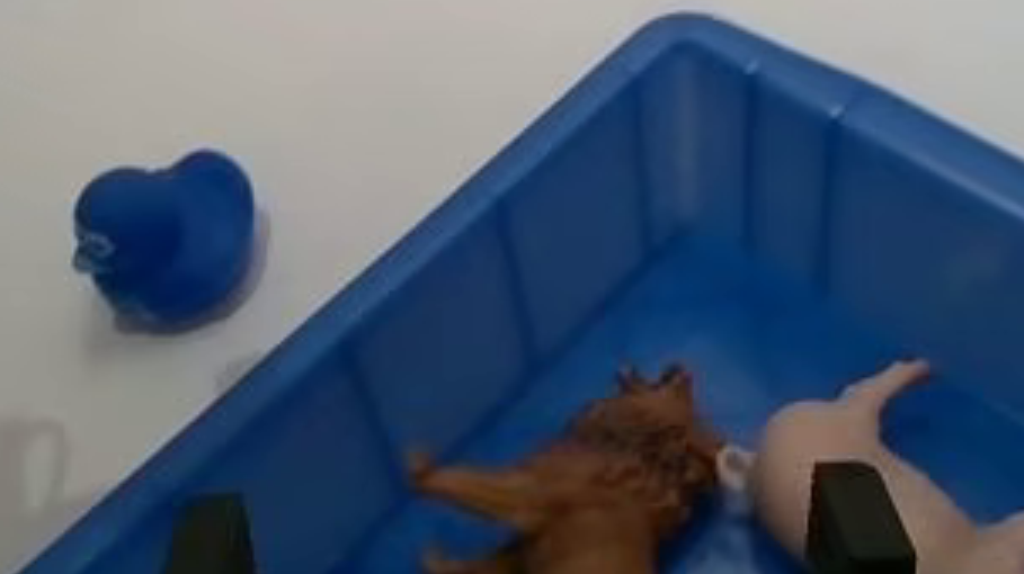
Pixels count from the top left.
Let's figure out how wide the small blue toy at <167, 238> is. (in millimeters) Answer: about 48 millimeters
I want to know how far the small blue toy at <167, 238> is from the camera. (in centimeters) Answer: about 35.1 centimeters
